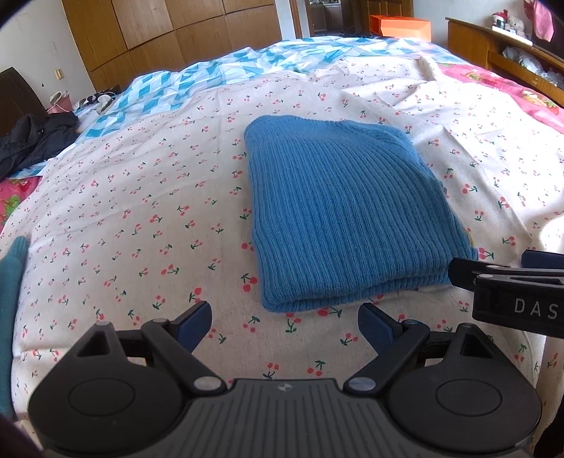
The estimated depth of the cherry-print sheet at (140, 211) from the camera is 11.7 inches.
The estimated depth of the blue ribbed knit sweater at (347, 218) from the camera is 7.4 inches.
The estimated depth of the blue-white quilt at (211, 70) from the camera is 26.1 inches.
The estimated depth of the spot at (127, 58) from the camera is 57.9 inches.
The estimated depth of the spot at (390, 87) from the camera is 16.1 inches.
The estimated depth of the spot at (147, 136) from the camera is 18.3 inches.
